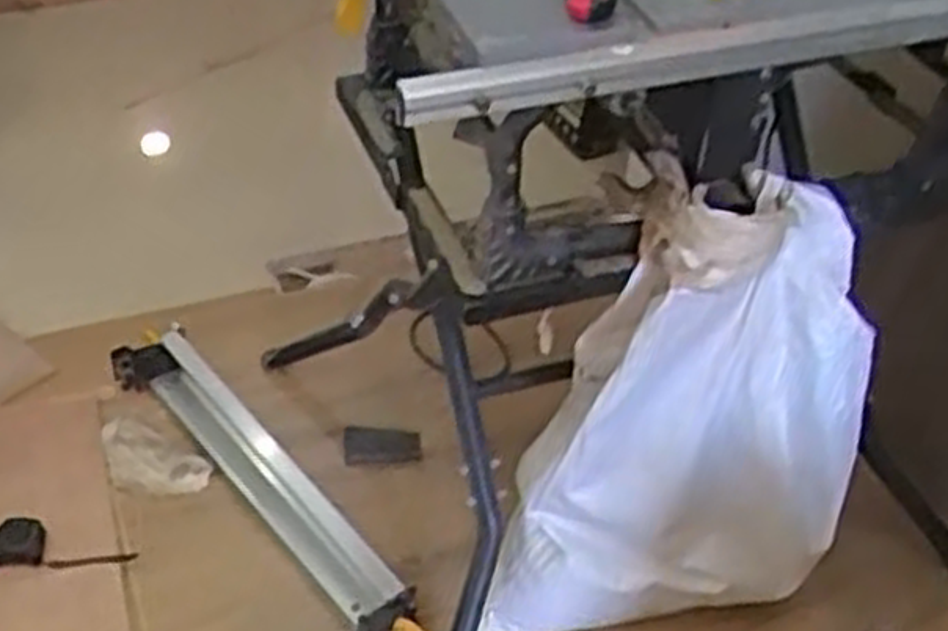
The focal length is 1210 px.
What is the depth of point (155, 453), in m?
1.78
